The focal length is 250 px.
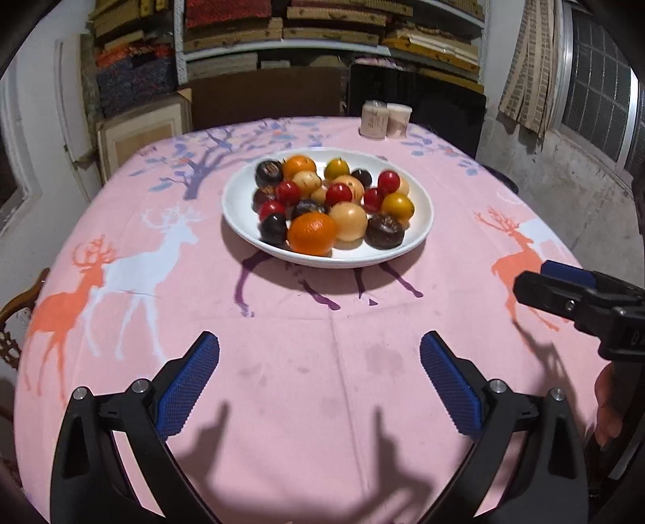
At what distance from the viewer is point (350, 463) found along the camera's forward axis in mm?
126

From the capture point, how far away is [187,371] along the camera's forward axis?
3.16 inches

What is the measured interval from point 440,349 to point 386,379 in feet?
0.308

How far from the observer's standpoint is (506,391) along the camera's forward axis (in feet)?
0.191

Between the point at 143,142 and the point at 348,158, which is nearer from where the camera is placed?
the point at 348,158

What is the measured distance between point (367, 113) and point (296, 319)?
518 millimetres

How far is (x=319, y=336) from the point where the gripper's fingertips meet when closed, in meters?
0.069

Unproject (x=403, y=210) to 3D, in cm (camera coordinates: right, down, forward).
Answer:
(9.6, -6.3, 26.4)

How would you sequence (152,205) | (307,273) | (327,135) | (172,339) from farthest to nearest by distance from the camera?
(327,135)
(152,205)
(307,273)
(172,339)

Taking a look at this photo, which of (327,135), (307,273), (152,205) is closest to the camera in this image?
(307,273)

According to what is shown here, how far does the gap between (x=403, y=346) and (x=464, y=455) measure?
110mm

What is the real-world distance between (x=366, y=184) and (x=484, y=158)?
1741 millimetres

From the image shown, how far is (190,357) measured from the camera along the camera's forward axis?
8.6 centimetres

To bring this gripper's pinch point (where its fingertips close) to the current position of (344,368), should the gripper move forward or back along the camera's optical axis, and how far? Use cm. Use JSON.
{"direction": "forward", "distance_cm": 4.7}

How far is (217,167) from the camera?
397mm

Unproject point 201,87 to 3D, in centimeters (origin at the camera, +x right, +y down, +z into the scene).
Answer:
(-63.1, -96.0, 97.1)

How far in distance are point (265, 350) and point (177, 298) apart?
102mm

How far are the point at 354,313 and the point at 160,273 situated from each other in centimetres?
20.4

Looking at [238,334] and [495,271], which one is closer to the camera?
[238,334]

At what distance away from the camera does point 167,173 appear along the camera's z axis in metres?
0.389

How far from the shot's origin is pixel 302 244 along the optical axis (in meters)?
0.219

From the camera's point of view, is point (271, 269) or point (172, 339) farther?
point (271, 269)

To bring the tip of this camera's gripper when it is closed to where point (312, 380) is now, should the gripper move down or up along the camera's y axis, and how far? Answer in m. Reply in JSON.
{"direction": "down", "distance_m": 0.050}

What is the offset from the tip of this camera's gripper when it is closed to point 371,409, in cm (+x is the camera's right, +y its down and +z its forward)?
(3.8, 6.9, 2.4)

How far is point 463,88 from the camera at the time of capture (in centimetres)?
107.6

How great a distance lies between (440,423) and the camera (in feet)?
0.467

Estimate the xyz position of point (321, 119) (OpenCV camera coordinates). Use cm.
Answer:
(0.8, -42.4, 62.9)
